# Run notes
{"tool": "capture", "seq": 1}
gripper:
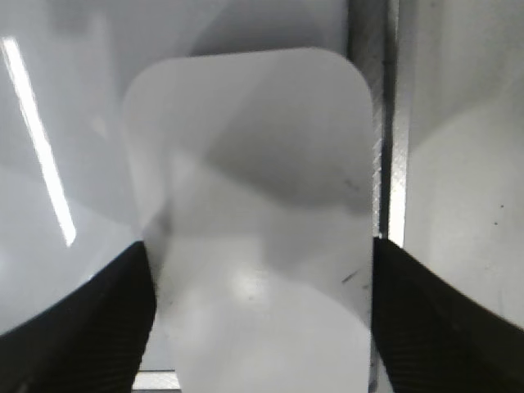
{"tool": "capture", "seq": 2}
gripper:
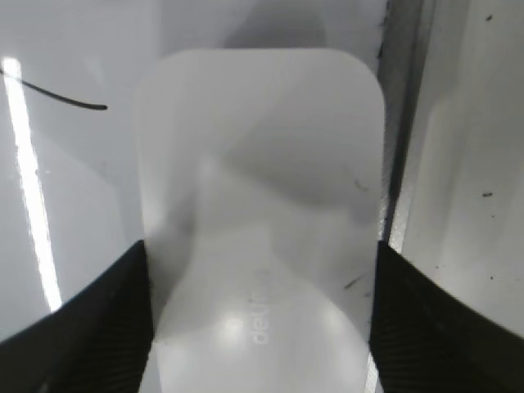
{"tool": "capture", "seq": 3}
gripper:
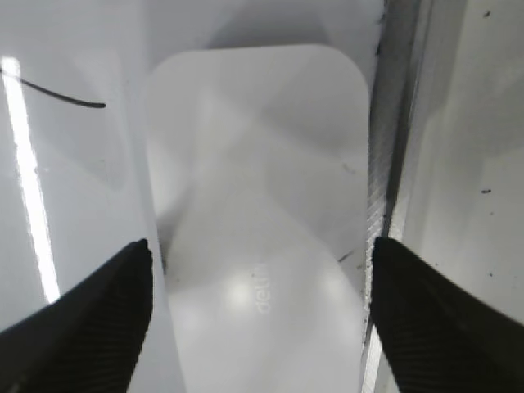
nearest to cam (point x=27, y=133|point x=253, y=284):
Point x=253, y=284.
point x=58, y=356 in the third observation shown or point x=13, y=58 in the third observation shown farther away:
Point x=13, y=58 in the third observation shown.
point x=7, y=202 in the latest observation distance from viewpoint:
6.1 inches.
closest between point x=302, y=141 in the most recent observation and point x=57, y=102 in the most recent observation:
Point x=302, y=141 in the most recent observation.
